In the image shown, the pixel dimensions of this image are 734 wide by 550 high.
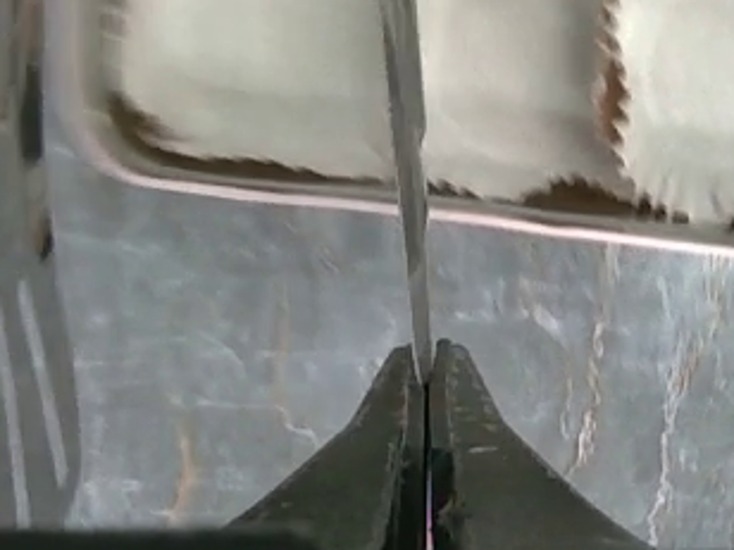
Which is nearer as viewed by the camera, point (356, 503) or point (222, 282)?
point (356, 503)

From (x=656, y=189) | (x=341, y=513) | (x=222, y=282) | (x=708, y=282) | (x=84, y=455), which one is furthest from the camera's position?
(x=84, y=455)

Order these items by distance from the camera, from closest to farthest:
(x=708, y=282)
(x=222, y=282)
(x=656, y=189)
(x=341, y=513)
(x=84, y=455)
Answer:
1. (x=341, y=513)
2. (x=656, y=189)
3. (x=708, y=282)
4. (x=222, y=282)
5. (x=84, y=455)

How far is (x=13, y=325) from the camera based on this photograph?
29.2 centimetres

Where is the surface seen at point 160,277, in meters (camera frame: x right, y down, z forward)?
(-0.060, 0.001, 0.278)

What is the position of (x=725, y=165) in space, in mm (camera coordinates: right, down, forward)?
(88, -27, 223)

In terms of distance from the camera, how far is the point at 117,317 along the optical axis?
0.935 ft

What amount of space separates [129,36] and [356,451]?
158 mm

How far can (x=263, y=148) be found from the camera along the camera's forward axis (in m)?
0.229

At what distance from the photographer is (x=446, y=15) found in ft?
0.726

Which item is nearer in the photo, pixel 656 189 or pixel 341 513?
pixel 341 513

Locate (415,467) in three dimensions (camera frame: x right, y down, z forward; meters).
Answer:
(0.005, 0.019, 0.095)

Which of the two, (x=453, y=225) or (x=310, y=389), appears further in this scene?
(x=310, y=389)

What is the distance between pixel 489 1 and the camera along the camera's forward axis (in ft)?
0.721

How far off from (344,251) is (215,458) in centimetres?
8.2

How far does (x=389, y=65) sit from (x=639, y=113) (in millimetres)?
62

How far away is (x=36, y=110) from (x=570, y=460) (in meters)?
0.183

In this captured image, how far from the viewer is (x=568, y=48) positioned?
0.227 meters

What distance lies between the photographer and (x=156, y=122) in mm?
223

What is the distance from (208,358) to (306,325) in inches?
1.29

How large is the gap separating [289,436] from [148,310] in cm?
5.7

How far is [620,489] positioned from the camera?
27.9 cm

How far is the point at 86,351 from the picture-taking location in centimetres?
29.1
